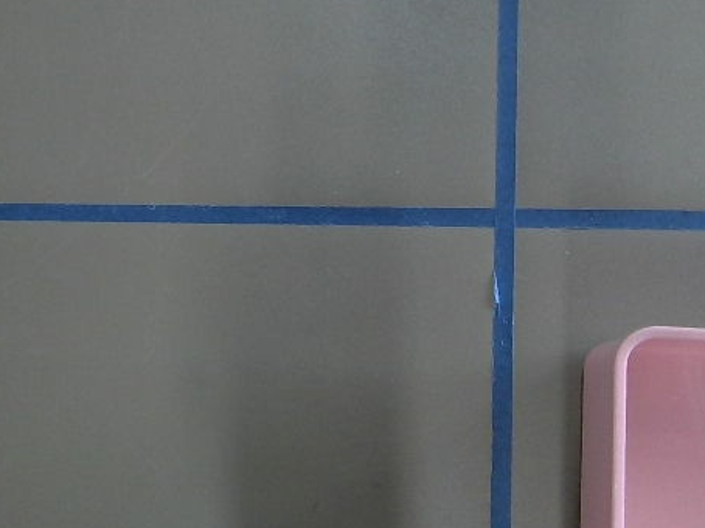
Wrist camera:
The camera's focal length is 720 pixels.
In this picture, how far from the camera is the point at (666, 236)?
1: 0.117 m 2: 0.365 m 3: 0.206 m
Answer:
2: 0.365 m
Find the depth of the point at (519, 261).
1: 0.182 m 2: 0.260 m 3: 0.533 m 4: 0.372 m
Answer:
4: 0.372 m
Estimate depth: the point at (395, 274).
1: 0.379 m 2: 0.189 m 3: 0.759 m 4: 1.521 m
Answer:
1: 0.379 m
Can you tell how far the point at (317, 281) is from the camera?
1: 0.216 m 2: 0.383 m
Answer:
2: 0.383 m
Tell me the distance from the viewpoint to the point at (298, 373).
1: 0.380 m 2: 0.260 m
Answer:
1: 0.380 m
